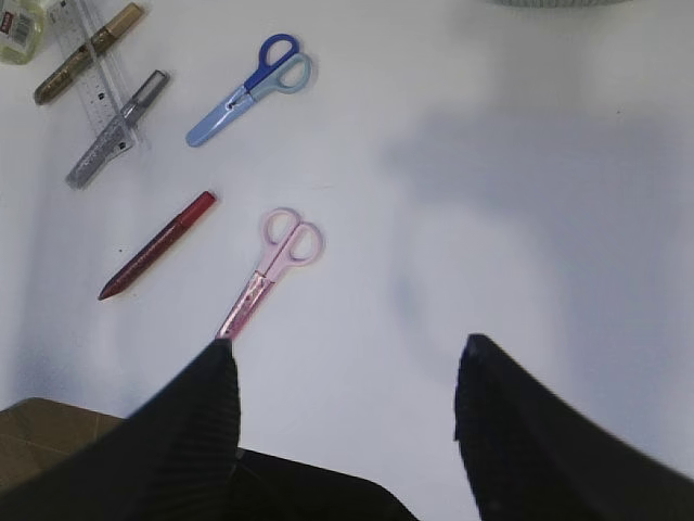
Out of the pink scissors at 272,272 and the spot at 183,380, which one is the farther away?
My answer is the pink scissors at 272,272.
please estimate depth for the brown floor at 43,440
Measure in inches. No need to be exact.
About 18 in from the camera.
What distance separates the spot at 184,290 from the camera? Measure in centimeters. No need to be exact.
It's roughly 44 cm from the lens.
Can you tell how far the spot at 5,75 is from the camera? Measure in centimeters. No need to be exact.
Around 51 cm.
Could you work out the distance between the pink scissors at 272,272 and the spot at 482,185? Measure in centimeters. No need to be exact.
That's roughly 17 cm.
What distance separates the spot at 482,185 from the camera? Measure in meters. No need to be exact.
Approximately 0.38 m.
